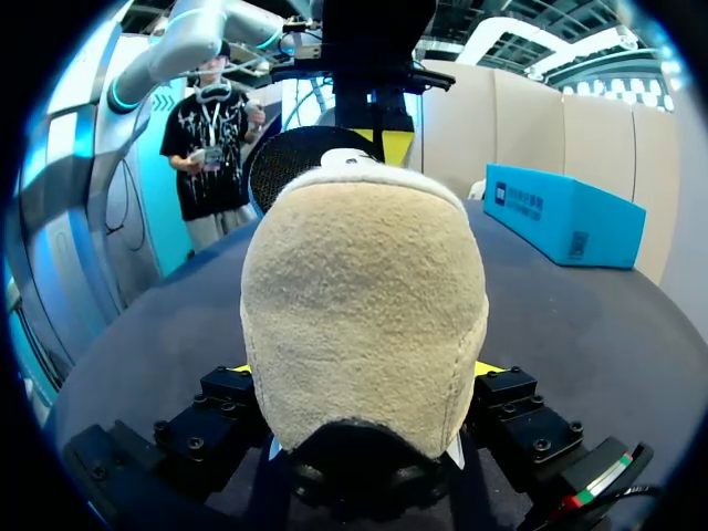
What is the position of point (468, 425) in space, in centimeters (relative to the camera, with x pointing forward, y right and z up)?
(7.0, 3.8, -5.9)

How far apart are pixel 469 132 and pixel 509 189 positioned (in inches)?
61.53

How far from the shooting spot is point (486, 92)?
52.34 inches

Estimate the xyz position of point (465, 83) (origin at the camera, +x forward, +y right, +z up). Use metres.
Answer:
(1.331, 0.789, 1.561)

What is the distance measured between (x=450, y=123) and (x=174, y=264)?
283.1 centimetres

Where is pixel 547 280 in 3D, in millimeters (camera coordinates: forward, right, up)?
(247, 238, -11)

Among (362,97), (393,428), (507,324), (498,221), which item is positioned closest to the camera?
(393,428)

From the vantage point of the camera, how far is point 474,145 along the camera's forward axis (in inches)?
62.75

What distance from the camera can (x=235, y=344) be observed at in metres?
0.165

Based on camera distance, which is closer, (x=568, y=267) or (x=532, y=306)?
(x=532, y=306)

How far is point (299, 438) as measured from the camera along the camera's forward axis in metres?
0.047

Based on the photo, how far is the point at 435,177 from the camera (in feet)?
5.890

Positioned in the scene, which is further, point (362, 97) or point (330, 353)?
point (362, 97)

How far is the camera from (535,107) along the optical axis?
1.262 meters

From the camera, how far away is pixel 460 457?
2.08 inches

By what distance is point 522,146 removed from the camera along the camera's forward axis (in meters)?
1.480

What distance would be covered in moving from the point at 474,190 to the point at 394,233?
1.951 m

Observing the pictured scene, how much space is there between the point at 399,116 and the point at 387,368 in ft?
0.490

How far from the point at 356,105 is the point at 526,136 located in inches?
85.29

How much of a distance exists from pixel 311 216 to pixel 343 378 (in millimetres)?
37

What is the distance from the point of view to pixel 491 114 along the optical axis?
55.86 inches

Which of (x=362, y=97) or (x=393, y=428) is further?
(x=362, y=97)

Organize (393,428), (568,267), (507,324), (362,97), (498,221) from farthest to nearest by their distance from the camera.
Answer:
(498,221) > (568,267) > (507,324) > (362,97) > (393,428)
